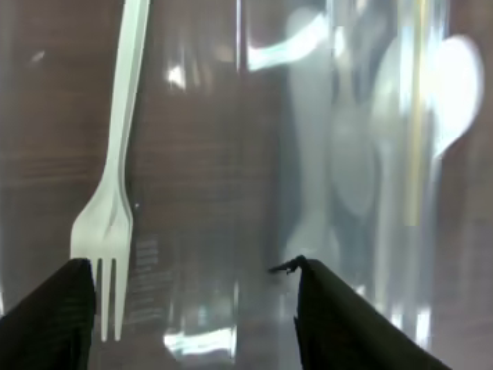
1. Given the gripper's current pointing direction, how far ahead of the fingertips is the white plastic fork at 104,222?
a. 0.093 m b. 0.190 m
a.
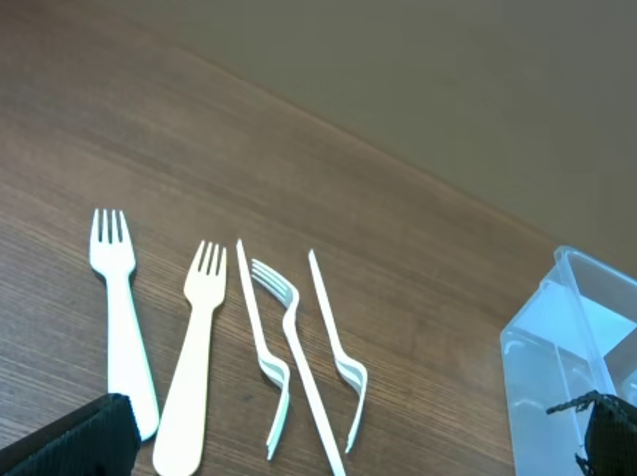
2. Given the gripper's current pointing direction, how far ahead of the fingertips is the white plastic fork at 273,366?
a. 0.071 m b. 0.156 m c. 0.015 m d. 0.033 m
b.
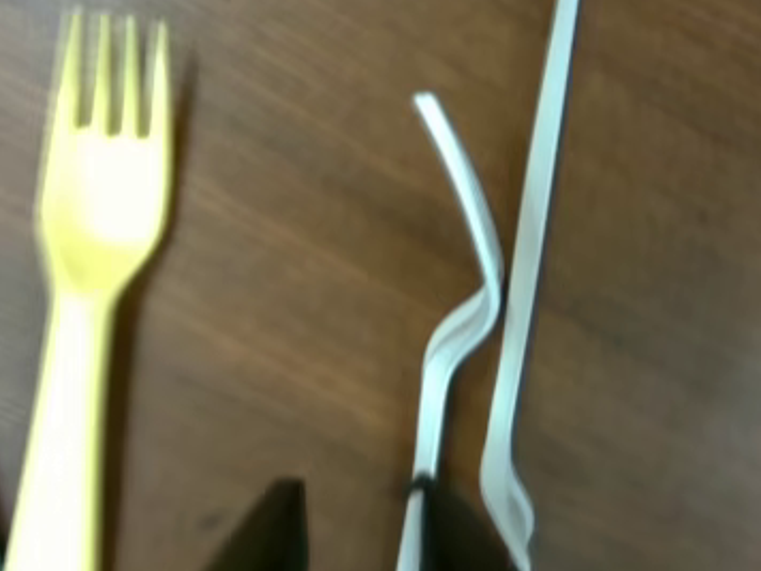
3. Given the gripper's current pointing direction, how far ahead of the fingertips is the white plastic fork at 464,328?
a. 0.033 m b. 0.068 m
b.
